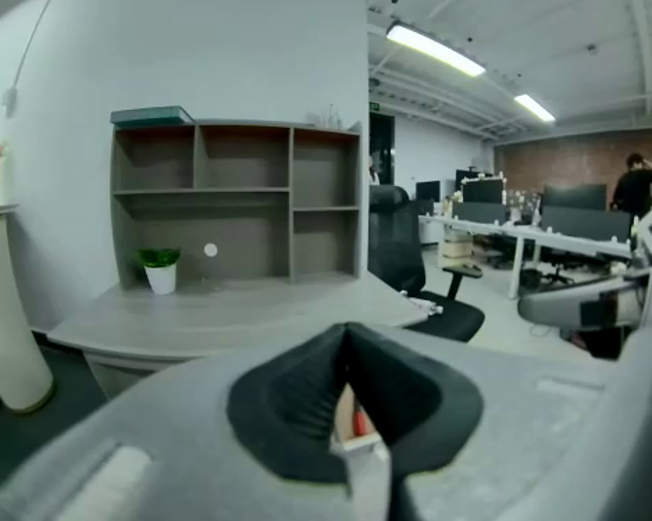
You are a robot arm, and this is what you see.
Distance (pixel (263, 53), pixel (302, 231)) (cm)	75
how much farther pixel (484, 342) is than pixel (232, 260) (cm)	52
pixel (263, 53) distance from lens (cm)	56
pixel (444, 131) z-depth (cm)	333
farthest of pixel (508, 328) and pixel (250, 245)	pixel (508, 328)
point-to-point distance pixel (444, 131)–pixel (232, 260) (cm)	454
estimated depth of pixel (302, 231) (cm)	83
